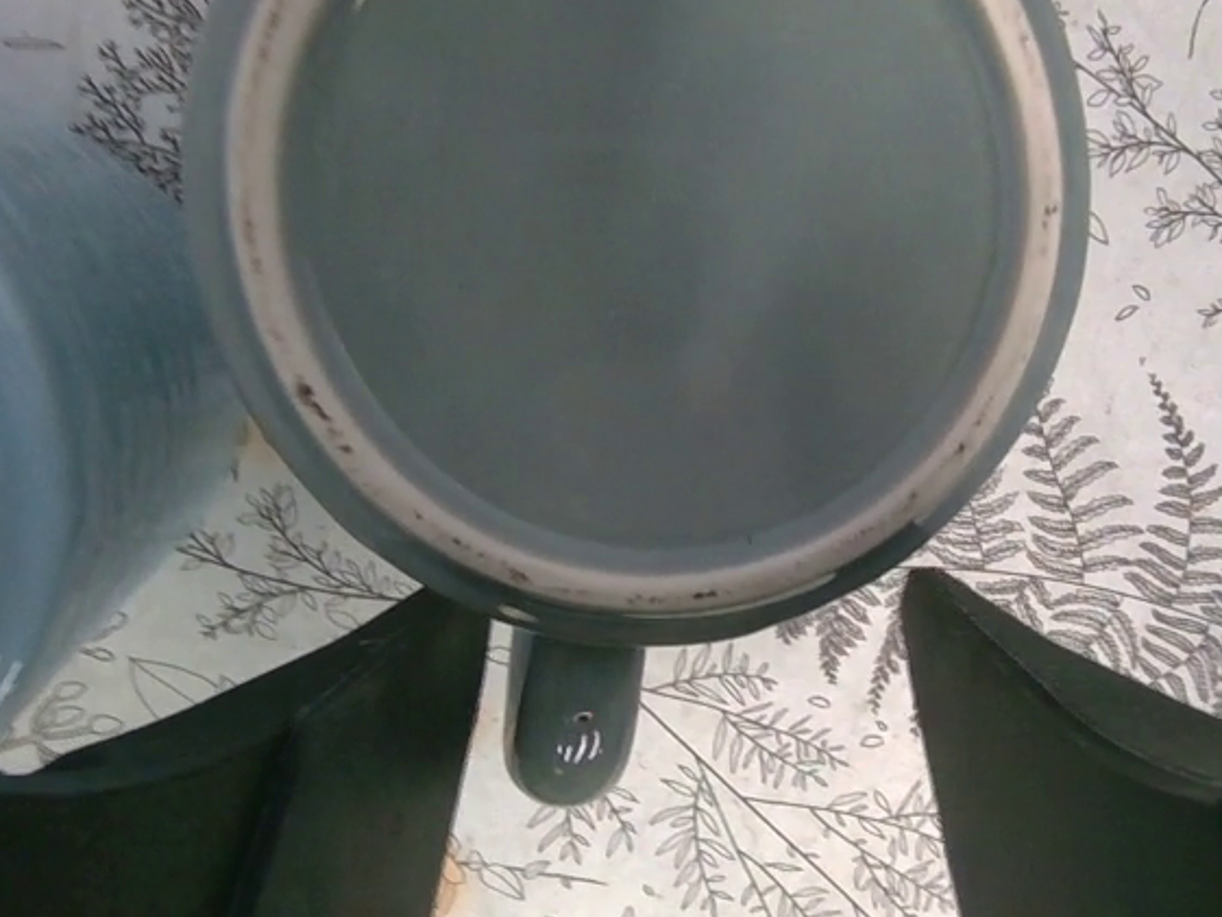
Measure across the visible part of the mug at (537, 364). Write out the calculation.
Physical size ≈ 8.7 cm
Edges: (231, 364), (1053, 364)
Apparent size = 1053 - 231 = 822 px
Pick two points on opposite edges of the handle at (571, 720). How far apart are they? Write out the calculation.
Physical size ≈ 1.7 cm
Edges: (505, 715), (634, 725)
Apparent size = √((634 - 505)² + (725 - 715)²) = 129 px
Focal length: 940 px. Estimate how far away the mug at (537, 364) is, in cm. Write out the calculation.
Depth = focal length × physical size / apparent size = 940 × 8.7 / 822 = 9.9 cm
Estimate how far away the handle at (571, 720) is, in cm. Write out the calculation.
Depth = focal length × physical size / apparent size = 940 × 1.7 / 129 = 12.4 cm
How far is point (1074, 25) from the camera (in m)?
0.188
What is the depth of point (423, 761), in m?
0.111
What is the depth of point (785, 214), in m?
0.099
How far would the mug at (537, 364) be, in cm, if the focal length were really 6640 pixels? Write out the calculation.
Depth = focal length × physical size / apparent size = 6640 × 8.7 / 822 = 70.3 cm
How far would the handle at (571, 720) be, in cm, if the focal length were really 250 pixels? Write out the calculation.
Depth = focal length × physical size / apparent size = 250 × 1.7 / 129 = 3.3 cm
